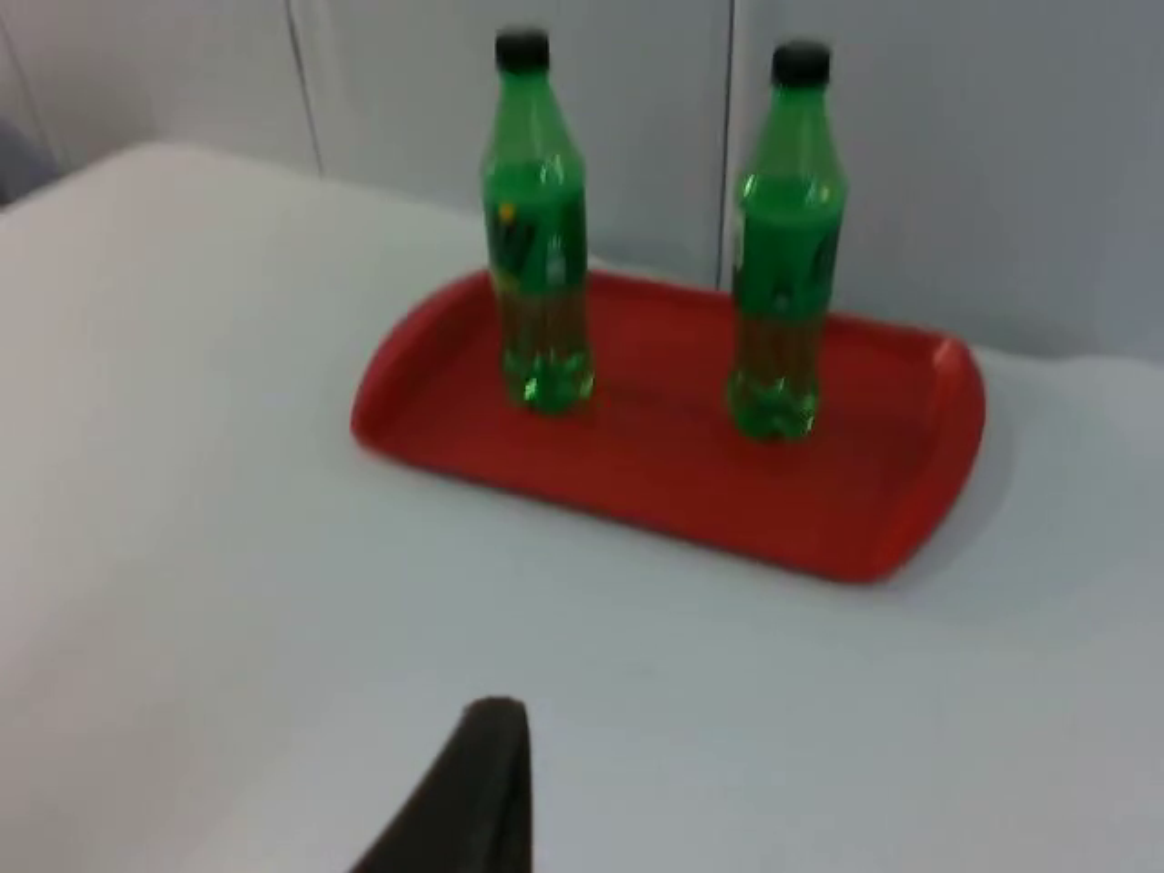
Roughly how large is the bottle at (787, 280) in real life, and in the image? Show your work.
Actual size ≈ 23.2 cm
Edge pixels: (780, 436), (798, 42)
Size in pixels = √((798 - 780)² + (436 - 42)²) = 394 px
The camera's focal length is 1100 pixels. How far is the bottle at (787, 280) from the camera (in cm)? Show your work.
Distance = focal length × actual size / size in pixels = 1100 × 23.2 / 394 = 64.8 cm
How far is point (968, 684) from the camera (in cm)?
54.6
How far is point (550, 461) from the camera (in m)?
0.688
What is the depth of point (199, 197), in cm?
100.4
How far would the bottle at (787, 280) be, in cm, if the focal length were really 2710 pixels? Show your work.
Distance = focal length × actual size / size in pixels = 2710 × 23.2 / 394 = 159.6 cm
